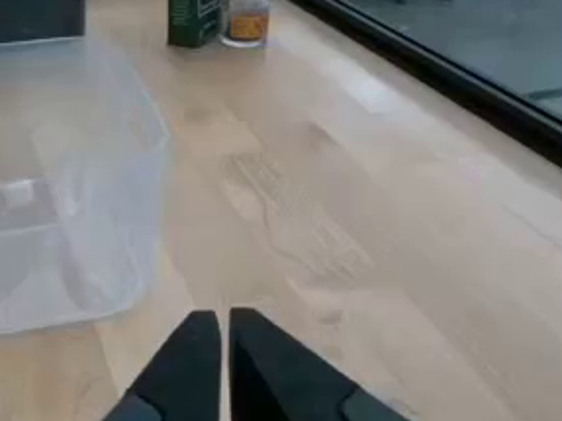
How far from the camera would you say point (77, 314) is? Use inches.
roughly 10.6 inches
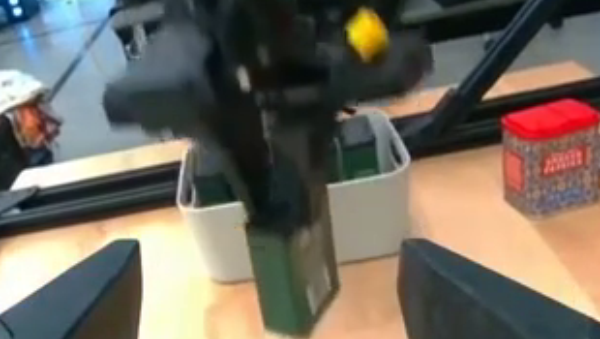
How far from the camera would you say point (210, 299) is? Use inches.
roughly 20.9 inches
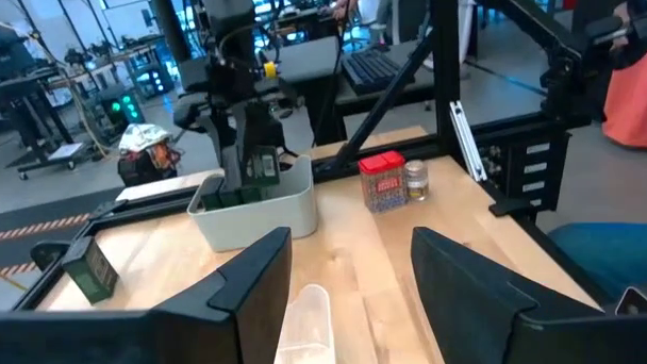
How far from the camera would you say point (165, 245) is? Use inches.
roughly 23.6 inches
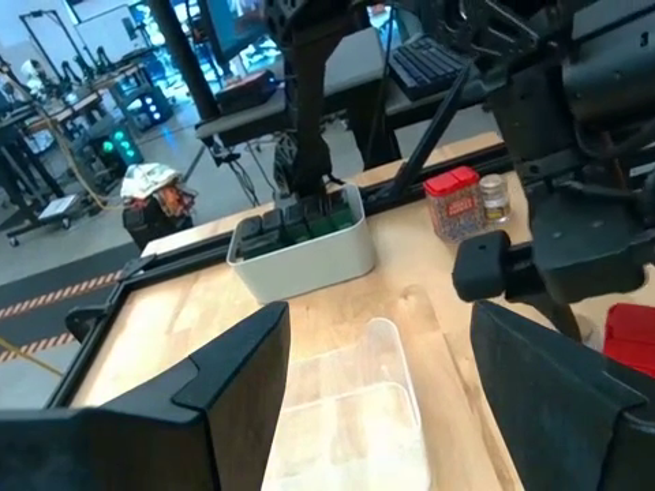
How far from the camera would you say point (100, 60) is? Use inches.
roughly 182.1 inches
